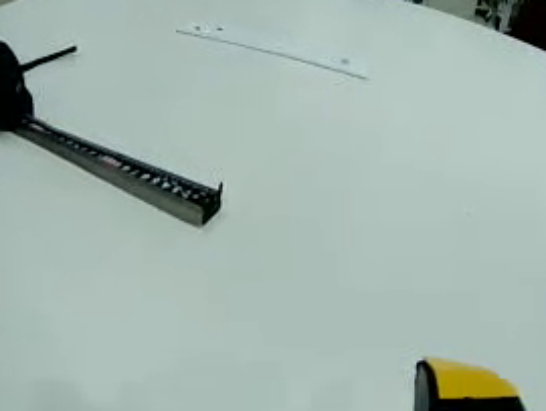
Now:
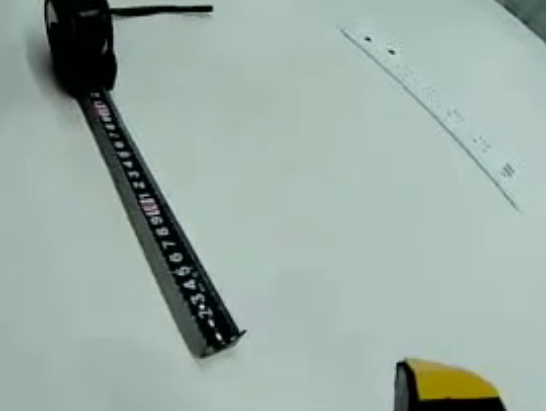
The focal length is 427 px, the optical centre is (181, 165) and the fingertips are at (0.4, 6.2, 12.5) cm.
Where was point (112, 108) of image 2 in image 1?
[43, 124]
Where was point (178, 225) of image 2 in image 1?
[137, 161]
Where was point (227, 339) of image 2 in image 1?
[216, 201]
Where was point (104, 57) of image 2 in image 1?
[19, 94]
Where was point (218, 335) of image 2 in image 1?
[208, 200]
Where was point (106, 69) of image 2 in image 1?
[24, 102]
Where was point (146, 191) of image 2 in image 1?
[99, 153]
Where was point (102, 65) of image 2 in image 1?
[20, 100]
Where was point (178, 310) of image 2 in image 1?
[170, 204]
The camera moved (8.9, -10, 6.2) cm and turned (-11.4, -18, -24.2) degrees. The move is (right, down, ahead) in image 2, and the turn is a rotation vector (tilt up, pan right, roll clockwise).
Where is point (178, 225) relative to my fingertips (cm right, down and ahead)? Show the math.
Same point in image 1: (137, 161)
Lens distortion: small
Corrected for the turn = (137, 161) rotated by (11.4, 18, 24.2) degrees = (294, 86)
Shift in y = 86 − 225 = -139 px
Pixels from centre = 86 − 165 = -79 px
Depth = (focal length × move down − pixels from centre × move ahead) / shift = (427 × (-10) − (-79) × 6.2) / (-139) = (-4270 − (-489.8)) / (-139) = -3780.2 / (-139) = 27.2 cm
Right of the camera = (x − centre x) × depth / focal length = (178 − 181) × 27.2 / 427 = -0.2 cm
Down from the camera = (y − centre y) × depth / focal length = (225 − 165) × 27.2 / 427 = 3.8 cm
From the fingertips = (right, down, depth) − fingertips = (-0.2, 3.8, 27.2) − (0.4, 6.2, 12.5) = (-0.6, -2.4, 14.7) cm
If I closed now, would that point be between the fingertips? no
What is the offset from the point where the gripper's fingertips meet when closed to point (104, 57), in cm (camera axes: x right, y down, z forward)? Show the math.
Same point in image 1: (19, 94)
Lens distortion: small
Corrected for the turn = (19, 94) rotated by (11.4, 18, 24.2) degrees = (212, -23)
Shift in x = 212 − 104 = 108 px
Pixels from centre = 212 − 181 = 31 px
Depth = (focal length × move right − pixels from centre × move ahead) / shift = (427 × 8.9 − 31 × 6.2) / 108 = (3800.3 − 192.2) / 108 = 3608.1 / 108 = 33.4 cm
Right of the camera ≈ -6.2 cm
Down from the camera ≈ -8.7 cm
From the fingertips = (right, down, depth) − fingertips = (-6.2, -8.7, 33.4) − (0.4, 6.2, 12.5) = (-6.6, -14.9, 20.9) cm
If I closed now, would that point be between the fingertips? no
